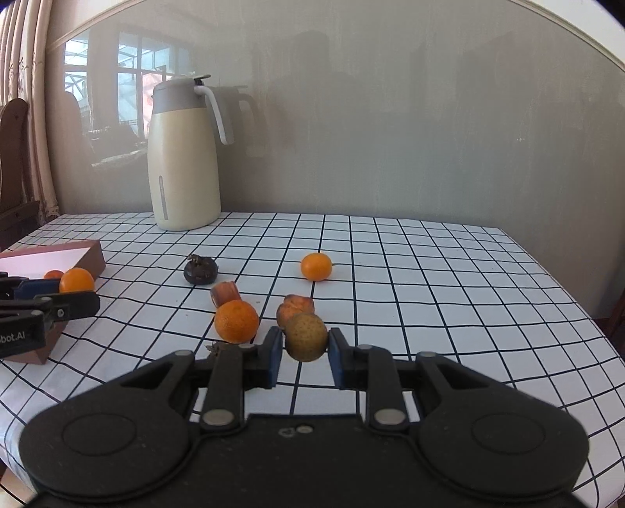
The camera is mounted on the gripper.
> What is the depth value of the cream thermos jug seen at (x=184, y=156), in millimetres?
432 mm.
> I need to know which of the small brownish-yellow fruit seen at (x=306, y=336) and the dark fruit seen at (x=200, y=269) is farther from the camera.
The dark fruit.
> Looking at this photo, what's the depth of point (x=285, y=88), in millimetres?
478 mm.
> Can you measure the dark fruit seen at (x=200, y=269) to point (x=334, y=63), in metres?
0.434 m.
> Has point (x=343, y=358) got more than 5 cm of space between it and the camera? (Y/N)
Y.
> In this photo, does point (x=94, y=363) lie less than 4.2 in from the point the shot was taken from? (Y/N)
N.
